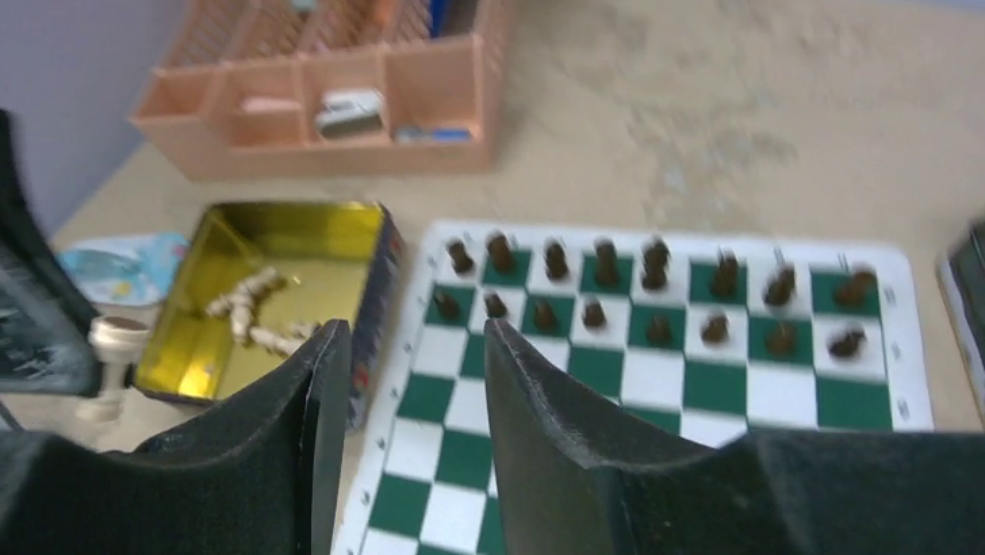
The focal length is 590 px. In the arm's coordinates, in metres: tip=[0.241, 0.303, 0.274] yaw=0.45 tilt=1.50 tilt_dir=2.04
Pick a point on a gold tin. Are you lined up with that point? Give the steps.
Gold tin: at (329, 244)
Going straight down, the gripper lands at: (540, 526)
Error right in the image ≈ -0.153 m
Error up in the image ≈ 0.234 m
Image right, in the arm's axes = (cos(yaw), sin(yaw)) = (cos(0.45), sin(0.45)) = (0.900, 0.435)
Image up, in the arm's axes = (-sin(yaw), cos(yaw)) = (-0.435, 0.900)
Move = error right · image right + error up · image up = -0.153 · (0.900, 0.435) + 0.234 · (-0.435, 0.900) = (-0.239, 0.144) m
Target = tip + move = (0.241, 0.303) + (-0.239, 0.144) = (0.002, 0.447) m
Distance to move = √((-0.239)² + 0.144²) = 0.279 m
Lined up (within 0.02 m)? 0.279 ≥ 0.02, so no
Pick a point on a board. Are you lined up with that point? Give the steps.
Board: at (421, 538)
Going straight down, the gripper lands at: (540, 526)
Error right in the image ≈ -0.076 m
Error up in the image ≈ -0.002 m
Image right, in the arm's axes = (cos(yaw), sin(yaw)) = (cos(0.45), sin(0.45)) = (0.900, 0.435)
Image up, in the arm's axes = (-sin(yaw), cos(yaw)) = (-0.435, 0.900)
Move = error right · image right + error up · image up = -0.076 · (0.900, 0.435) + (-0.002) · (-0.435, 0.900) = (-0.068, -0.035) m
Target = tip + move = (0.241, 0.303) + (-0.068, -0.035) = (0.173, 0.268) m
Distance to move = √((-0.068)² + (-0.035)²) = 0.076 m
Lined up (within 0.02 m)? 0.076 ≥ 0.02, so no
